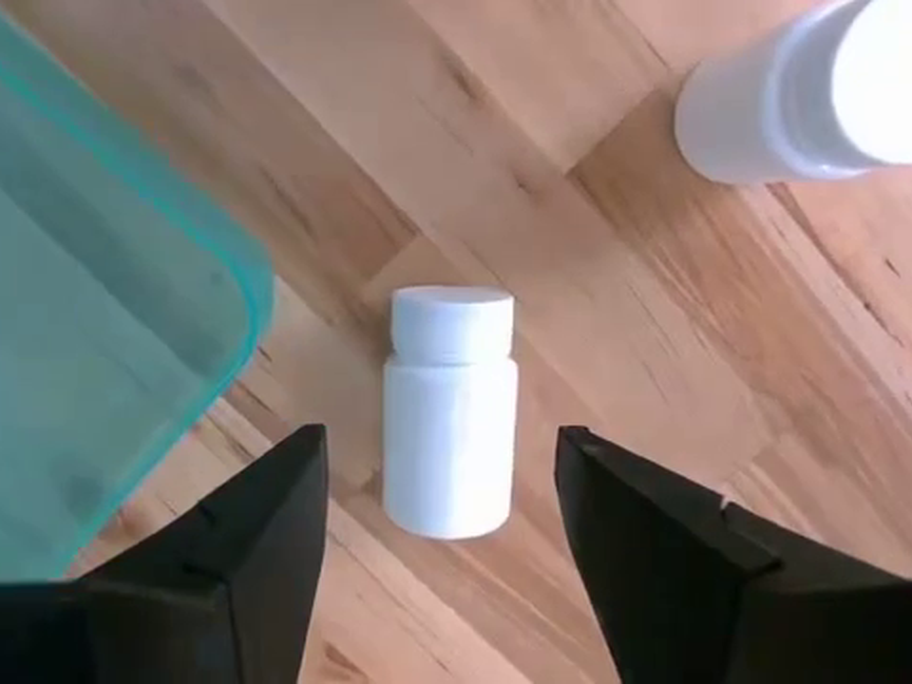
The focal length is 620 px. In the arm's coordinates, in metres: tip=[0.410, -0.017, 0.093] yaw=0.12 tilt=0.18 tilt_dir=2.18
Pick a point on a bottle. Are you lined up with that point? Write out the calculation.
Bottle: at (451, 369)
Spot straight below the gripper: (451, 363)
Offset right in the picture ≈ 0.000 m
Offset up in the picture ≈ -0.002 m
Picture right, in the arm's axes = (cos(yaw), sin(yaw)) = (cos(0.12), sin(0.12)) = (0.993, 0.120)
Picture up, in the arm's axes = (-sin(yaw), cos(yaw)) = (-0.120, 0.993)
Move = offset right × picture right + offset up × picture up = 0.000 × (0.993, 0.120) + (-0.002) × (-0.120, 0.993) = (0.000, -0.002) m
New position = tip + move = (0.410, -0.017) + (0.000, -0.002) = (0.410, -0.019) m
Length of the move = √(0.000² + (-0.002)²) = 0.002 m
Lined up (within 0.02 m)? 0.002 < 0.02, so yes
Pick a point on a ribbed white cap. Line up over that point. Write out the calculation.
Ribbed white cap: at (451, 322)
Spot straight below the gripper: (451, 363)
Offset right in the picture ≈ -0.001 m
Offset up in the picture ≈ 0.011 m
Picture right, in the arm's axes = (cos(yaw), sin(yaw)) = (cos(0.12), sin(0.12)) = (0.993, 0.120)
Picture up, in the arm's axes = (-sin(yaw), cos(yaw)) = (-0.120, 0.993)
Move = offset right × picture right + offset up × picture up = -0.001 × (0.993, 0.120) + 0.011 × (-0.120, 0.993) = (-0.002, 0.011) m
New position = tip + move = (0.410, -0.017) + (-0.002, 0.011) = (0.408, -0.006) m
Length of the move = √((-0.002)² + 0.011²) = 0.011 m
Lined up to begin with (within 0.02 m)? 0.011 < 0.02, so yes
